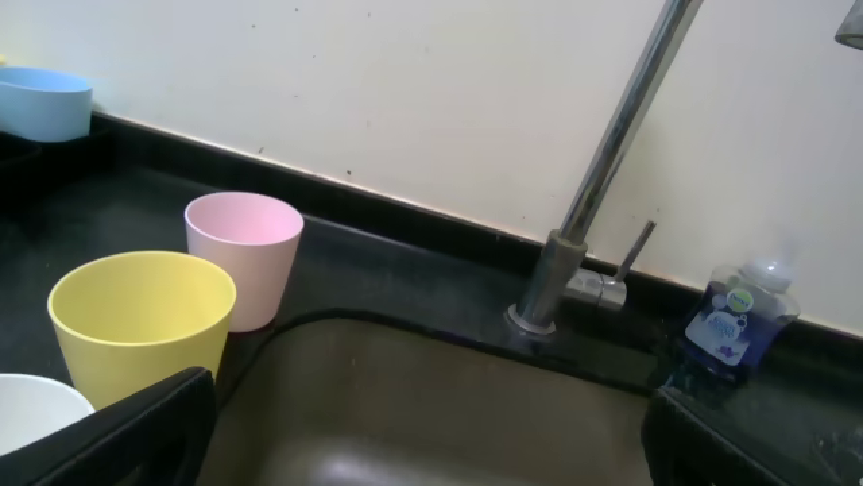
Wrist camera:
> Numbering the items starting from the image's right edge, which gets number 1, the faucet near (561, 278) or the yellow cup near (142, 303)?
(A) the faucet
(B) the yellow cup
A
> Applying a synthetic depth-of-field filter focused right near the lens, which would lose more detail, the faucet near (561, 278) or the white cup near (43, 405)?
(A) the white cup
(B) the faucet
B
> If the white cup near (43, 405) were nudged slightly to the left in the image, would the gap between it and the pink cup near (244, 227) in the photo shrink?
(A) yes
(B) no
B
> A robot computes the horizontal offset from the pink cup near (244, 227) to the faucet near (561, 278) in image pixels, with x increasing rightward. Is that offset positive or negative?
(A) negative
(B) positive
B
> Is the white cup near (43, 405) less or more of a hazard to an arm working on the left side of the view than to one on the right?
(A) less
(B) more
B
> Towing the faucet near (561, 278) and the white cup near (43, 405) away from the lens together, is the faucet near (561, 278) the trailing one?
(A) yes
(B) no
B
